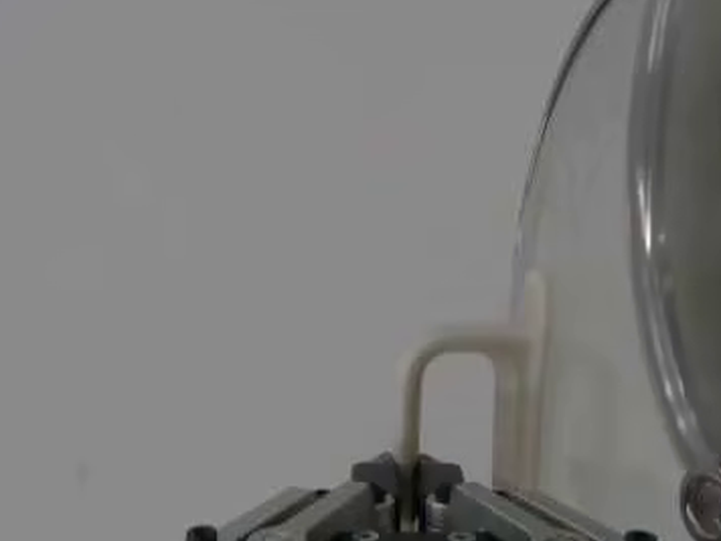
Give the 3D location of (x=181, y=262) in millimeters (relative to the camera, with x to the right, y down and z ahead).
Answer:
(-151, -6, 566)

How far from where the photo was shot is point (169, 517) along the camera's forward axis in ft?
1.895

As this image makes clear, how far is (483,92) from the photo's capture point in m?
0.550

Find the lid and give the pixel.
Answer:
[667, 298]

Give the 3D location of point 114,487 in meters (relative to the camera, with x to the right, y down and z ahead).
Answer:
(-0.219, 0.192, 0.581)

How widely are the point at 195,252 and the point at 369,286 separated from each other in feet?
0.490

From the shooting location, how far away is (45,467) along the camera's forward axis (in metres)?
0.583

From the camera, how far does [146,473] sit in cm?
57.9

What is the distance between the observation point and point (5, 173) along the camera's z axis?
56.8 cm

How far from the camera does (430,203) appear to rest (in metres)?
0.555

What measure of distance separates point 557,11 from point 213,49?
28.0 centimetres

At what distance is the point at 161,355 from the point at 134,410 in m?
0.055

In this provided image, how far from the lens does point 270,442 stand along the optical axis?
22.41 inches

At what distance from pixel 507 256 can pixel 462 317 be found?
0.063 meters

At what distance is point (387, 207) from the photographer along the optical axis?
21.86 inches
